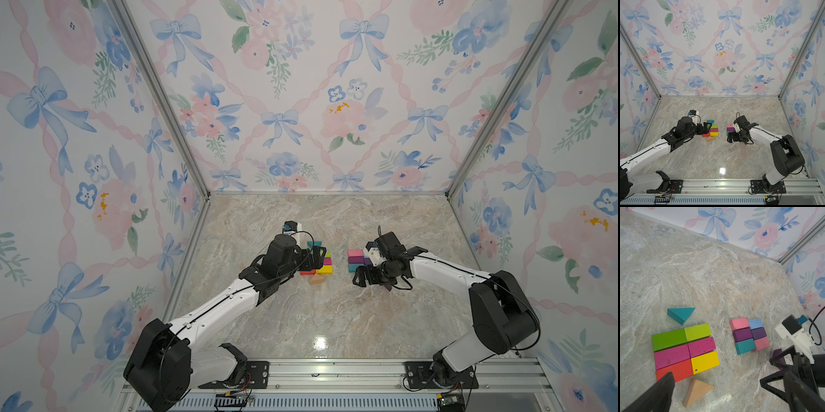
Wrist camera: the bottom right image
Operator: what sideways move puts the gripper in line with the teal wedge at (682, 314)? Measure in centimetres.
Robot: 10.3 to the left
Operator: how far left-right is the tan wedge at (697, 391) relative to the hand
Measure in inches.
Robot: 2.3 to the left
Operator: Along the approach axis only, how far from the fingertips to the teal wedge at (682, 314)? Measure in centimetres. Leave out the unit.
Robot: 15.5
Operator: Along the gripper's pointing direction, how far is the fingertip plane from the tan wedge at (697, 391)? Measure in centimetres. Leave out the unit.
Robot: 6.1
